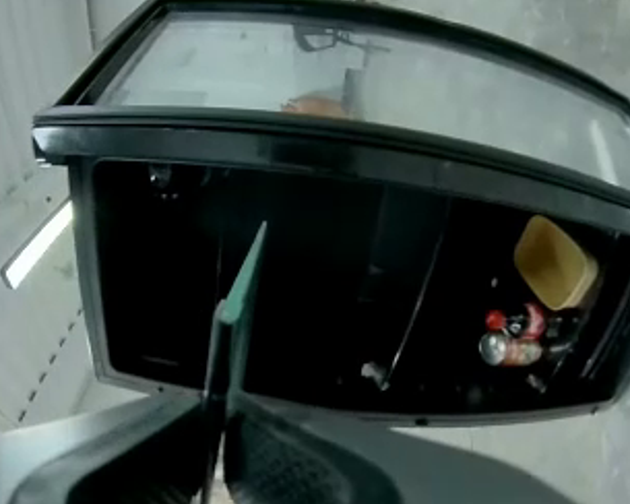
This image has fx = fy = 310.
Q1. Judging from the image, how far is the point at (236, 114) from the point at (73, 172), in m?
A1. Around 0.203m.

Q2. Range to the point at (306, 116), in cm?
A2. I'd say 24.1cm.

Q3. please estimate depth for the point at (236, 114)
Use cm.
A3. 23.0cm.

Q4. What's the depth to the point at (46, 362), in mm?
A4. Its depth is about 2363mm.

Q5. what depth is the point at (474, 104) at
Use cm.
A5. Looks like 36.8cm.

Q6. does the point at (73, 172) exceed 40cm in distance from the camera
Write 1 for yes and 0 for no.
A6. 0

